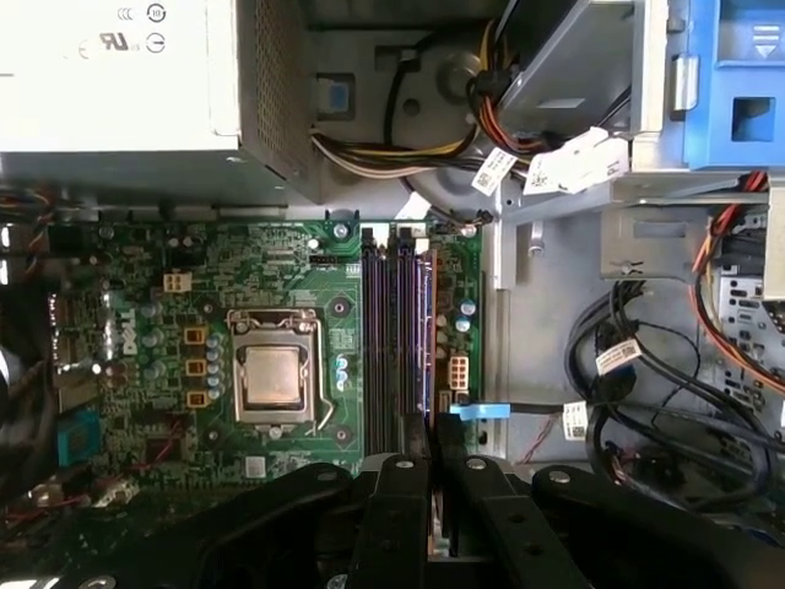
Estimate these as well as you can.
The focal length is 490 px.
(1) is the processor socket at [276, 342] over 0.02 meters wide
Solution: Yes
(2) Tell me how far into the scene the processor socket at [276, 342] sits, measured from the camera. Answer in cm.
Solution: 27.5 centimeters
